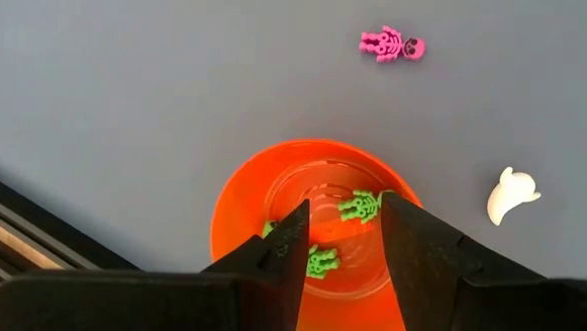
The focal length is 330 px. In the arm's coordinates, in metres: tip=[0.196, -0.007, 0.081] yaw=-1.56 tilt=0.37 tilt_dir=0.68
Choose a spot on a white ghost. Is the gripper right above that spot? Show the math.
White ghost: pixel (513, 192)
Going straight down, the gripper lands at: (358, 175)
Offset right in the picture: about 0.081 m
Offset up in the picture: about -0.006 m
Picture right, in the arm's axes = (cos(yaw), sin(yaw)) = (cos(-1.56), sin(-1.56)) = (0.011, -1.000)
Picture up, in the arm's axes = (-sin(yaw), cos(yaw)) = (1.000, 0.011)
Move = offset right * picture right + offset up * picture up = 0.081 * (0.011, -1.000) + (-0.006) * (1.000, 0.011) = (-0.005, -0.081) m
Goal = tip + move = (0.196, -0.007) + (-0.005, -0.081) = (0.191, -0.088) m
Distance to move = sqrt((-0.005)^2 + (-0.081)^2) = 0.081 m
Lined up (within 0.02 m)? 0.081 >= 0.02, so no
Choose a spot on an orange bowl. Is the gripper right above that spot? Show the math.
Orange bowl: pixel (314, 169)
Going straight down, the gripper lands at: (358, 175)
Offset right in the picture: about -0.026 m
Offset up in the picture: about 0.003 m
Picture right, in the arm's axes = (cos(yaw), sin(yaw)) = (cos(-1.56), sin(-1.56)) = (0.011, -1.000)
Picture up, in the arm's axes = (-sin(yaw), cos(yaw)) = (1.000, 0.011)
Move = offset right * picture right + offset up * picture up = -0.026 * (0.011, -1.000) + 0.003 * (1.000, 0.011) = (0.003, 0.026) m
Goal = tip + move = (0.196, -0.007) + (0.003, 0.026) = (0.199, 0.019) m
Distance to move = sqrt(0.003^2 + 0.026^2) = 0.026 m
Lined up (within 0.02 m)? 0.026 >= 0.02, so no
